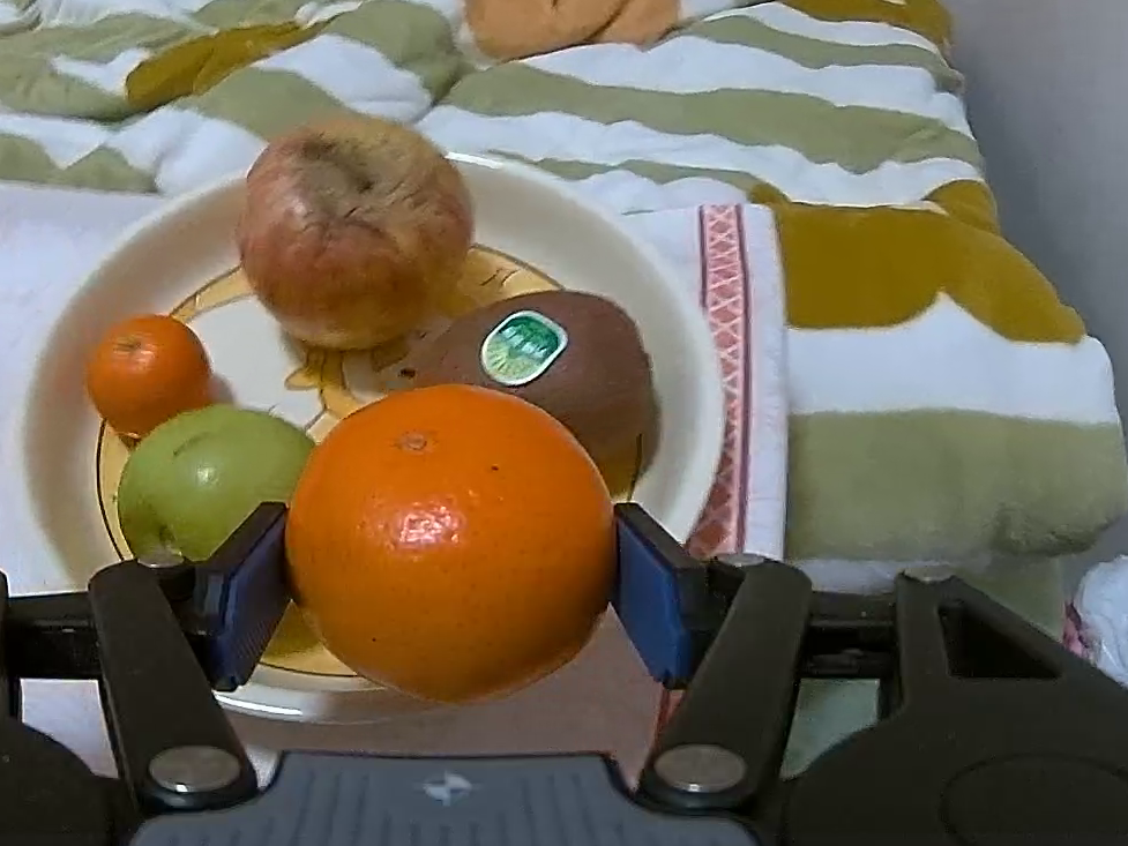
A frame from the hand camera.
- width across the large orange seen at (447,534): 48 mm.
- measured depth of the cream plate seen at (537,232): 290 mm.
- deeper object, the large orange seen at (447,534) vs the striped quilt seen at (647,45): The striped quilt.
